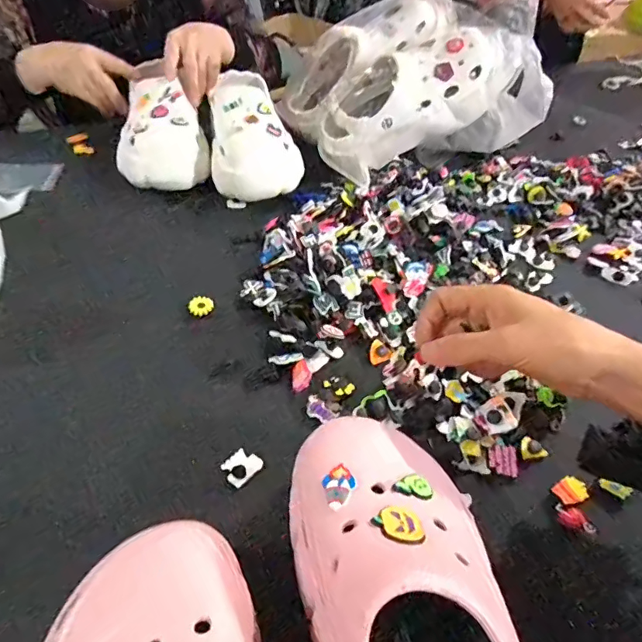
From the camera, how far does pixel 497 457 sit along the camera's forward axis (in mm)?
380

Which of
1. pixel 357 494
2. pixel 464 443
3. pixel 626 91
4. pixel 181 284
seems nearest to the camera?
pixel 357 494

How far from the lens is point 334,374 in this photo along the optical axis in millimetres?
441

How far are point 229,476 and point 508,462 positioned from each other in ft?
0.712

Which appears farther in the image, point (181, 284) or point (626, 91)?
point (626, 91)

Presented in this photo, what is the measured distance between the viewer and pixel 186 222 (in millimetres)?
620

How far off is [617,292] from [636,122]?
2.395ft

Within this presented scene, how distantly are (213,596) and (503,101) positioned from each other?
2.298 ft

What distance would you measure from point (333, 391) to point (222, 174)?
34.8cm

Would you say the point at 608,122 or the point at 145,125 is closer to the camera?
the point at 145,125

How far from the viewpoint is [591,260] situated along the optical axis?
58.5 cm

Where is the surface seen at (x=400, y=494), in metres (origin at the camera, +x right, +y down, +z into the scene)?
(0.046, 0.100, 0.279)

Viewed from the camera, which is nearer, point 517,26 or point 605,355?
point 605,355

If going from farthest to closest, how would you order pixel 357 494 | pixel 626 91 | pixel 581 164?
pixel 626 91, pixel 581 164, pixel 357 494

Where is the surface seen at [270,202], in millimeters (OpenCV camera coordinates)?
(-67, -158, 646)

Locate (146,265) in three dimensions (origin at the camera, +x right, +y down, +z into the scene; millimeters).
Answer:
(-201, -64, 556)

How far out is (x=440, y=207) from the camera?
2.066ft

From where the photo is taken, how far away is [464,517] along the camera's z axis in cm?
28.9

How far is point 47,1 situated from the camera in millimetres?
782

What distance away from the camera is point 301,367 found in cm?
43.9

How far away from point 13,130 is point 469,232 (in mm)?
756

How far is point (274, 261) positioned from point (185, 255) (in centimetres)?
11.4

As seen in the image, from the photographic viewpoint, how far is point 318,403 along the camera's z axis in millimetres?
416
